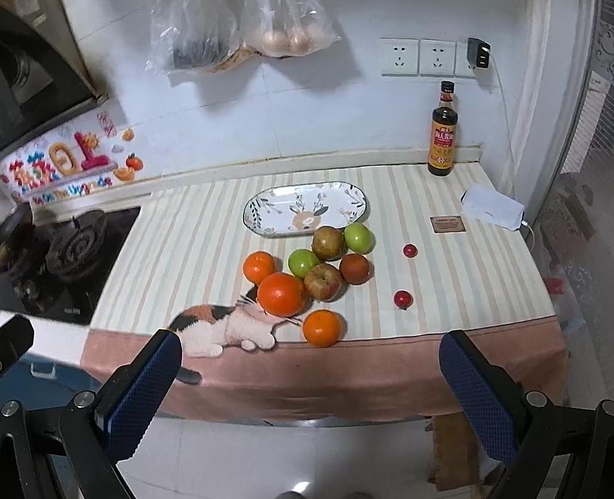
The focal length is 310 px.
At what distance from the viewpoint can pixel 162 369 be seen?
9.6 cm

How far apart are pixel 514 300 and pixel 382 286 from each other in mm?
261

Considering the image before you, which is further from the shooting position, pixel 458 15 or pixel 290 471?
pixel 290 471

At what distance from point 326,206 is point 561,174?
1.940ft

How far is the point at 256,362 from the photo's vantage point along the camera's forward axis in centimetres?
49.2

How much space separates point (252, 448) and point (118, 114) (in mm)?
1233

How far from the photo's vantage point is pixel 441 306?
0.507 m

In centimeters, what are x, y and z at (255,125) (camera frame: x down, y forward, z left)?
(-30.4, 71.7, 12.8)

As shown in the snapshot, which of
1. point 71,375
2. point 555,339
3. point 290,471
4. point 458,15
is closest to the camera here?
point 555,339

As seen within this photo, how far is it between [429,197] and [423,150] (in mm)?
151

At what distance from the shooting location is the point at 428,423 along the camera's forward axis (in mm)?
1004

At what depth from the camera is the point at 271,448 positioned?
3.362 ft

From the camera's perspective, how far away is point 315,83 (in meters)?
0.627

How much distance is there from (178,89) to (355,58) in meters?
0.416

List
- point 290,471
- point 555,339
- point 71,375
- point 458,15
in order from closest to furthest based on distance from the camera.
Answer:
point 555,339 → point 458,15 → point 71,375 → point 290,471

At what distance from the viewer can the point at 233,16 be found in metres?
0.464

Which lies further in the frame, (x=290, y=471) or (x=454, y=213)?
(x=290, y=471)

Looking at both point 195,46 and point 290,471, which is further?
point 290,471

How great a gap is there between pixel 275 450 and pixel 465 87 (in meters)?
1.333

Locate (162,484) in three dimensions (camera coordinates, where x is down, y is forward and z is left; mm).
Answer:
(996, 927, 611)

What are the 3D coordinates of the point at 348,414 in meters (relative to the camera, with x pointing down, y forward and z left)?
(0.305, 0.512, -0.076)

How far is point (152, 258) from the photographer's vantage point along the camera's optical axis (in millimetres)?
682

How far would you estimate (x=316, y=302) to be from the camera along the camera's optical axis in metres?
0.554
